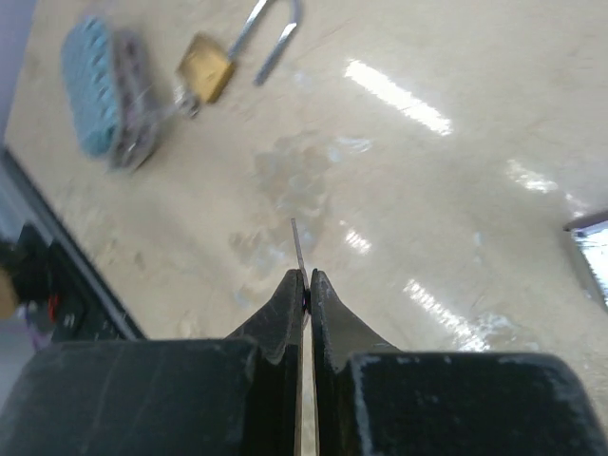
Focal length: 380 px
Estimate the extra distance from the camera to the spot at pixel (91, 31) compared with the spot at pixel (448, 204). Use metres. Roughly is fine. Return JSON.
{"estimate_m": 0.12}
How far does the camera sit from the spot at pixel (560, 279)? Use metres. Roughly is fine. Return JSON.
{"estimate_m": 0.23}
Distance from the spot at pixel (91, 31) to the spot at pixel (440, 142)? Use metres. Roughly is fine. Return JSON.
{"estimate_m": 0.37}
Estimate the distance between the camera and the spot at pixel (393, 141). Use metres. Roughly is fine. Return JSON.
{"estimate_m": 0.28}
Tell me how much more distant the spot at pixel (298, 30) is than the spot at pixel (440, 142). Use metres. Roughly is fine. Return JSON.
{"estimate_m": 0.05}
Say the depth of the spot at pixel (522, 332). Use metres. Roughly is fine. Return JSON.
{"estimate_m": 0.24}
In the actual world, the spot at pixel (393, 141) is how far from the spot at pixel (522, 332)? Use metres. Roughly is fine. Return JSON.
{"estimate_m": 0.16}
